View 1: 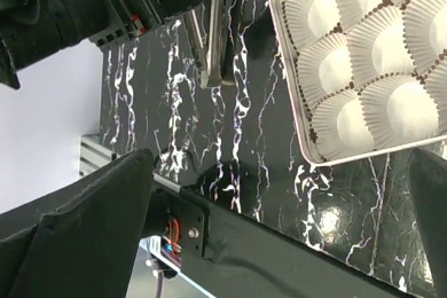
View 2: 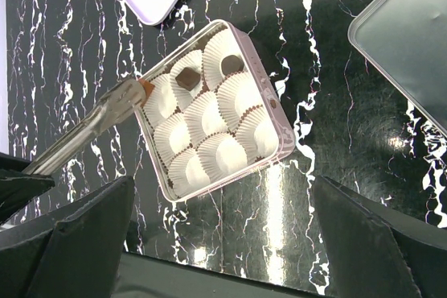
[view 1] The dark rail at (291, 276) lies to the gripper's right.
